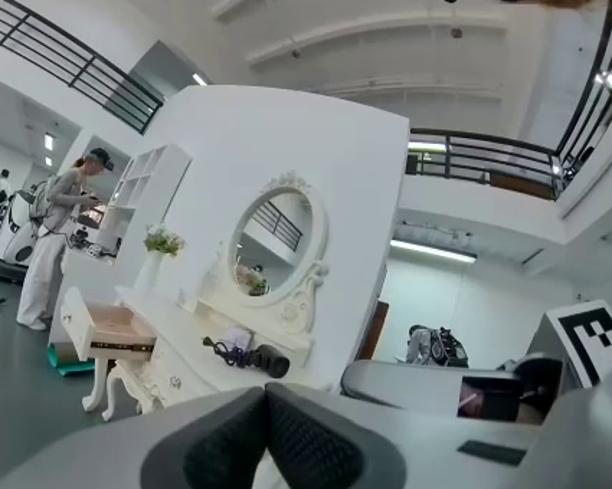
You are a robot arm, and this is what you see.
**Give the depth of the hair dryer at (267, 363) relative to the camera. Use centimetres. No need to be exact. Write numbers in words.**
fifty-six centimetres

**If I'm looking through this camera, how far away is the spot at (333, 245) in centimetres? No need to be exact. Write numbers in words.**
ninety-three centimetres

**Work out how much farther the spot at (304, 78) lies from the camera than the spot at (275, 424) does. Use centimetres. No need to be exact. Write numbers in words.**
four hundred thirty-four centimetres

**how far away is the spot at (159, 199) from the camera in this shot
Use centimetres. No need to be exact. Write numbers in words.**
one hundred fifty-two centimetres

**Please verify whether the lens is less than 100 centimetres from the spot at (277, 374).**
yep

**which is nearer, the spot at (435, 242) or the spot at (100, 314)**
the spot at (100, 314)

